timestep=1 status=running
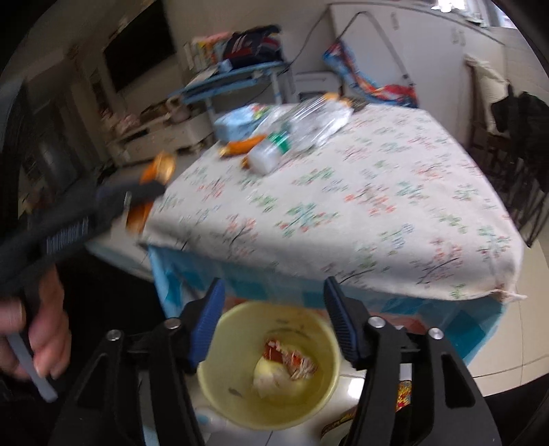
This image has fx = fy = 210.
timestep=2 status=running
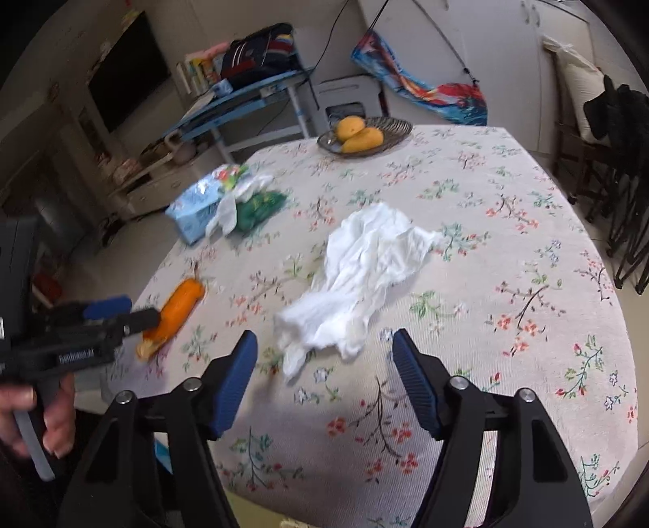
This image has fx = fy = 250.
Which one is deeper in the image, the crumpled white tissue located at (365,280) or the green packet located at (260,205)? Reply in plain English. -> The green packet, I'd say.
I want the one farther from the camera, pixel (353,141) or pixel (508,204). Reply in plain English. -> Pixel (353,141).
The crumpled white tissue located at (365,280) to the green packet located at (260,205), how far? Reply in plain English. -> 155 millimetres or so.
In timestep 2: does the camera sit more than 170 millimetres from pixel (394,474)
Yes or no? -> no
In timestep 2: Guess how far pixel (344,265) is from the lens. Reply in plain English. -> It's roughly 166 millimetres from the lens.
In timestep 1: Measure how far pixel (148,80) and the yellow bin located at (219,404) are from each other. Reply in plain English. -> Close to 2564 millimetres.
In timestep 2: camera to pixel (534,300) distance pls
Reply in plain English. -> 121 millimetres or so.
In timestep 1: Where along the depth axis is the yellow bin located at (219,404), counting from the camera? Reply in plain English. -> That's 219 millimetres.
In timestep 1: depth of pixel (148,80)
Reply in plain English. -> Close to 1501 millimetres.
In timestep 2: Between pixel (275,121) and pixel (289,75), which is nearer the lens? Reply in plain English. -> Closer: pixel (289,75)
